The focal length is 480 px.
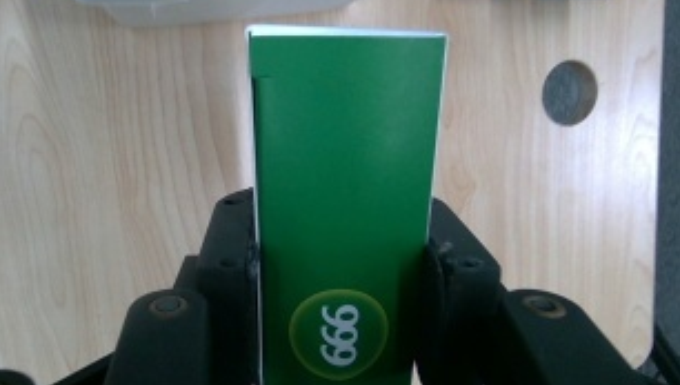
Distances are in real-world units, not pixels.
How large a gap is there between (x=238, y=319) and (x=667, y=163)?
1.39 m

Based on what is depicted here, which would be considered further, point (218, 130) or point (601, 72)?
point (601, 72)

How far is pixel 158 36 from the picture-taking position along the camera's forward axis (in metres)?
0.30

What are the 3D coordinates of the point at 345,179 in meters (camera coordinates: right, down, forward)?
(0.001, -0.002, 0.082)

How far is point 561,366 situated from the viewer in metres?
0.06

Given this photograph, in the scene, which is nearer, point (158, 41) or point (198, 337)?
point (198, 337)

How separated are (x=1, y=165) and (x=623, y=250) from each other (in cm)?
47.5

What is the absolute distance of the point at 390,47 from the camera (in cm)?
7.8

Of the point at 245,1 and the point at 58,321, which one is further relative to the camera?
the point at 58,321

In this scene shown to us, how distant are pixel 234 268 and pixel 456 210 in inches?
12.52

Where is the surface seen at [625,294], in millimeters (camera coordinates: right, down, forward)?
(243, 88, 438)

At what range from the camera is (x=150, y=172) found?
30.5 cm

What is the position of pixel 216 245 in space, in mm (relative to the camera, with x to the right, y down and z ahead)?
(-22, 10, 84)

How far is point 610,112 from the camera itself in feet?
1.33

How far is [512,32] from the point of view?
369 millimetres

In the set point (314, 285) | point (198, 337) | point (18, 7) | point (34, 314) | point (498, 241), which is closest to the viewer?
point (198, 337)

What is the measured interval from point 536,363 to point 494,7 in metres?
0.34

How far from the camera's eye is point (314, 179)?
81 mm

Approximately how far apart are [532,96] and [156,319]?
1.211 feet

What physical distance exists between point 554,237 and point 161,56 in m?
0.33

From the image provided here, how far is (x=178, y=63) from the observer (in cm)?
30.2

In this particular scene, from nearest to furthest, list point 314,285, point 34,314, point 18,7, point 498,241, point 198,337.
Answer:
point 198,337
point 314,285
point 18,7
point 34,314
point 498,241

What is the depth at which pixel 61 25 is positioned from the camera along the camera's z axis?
27.8 cm
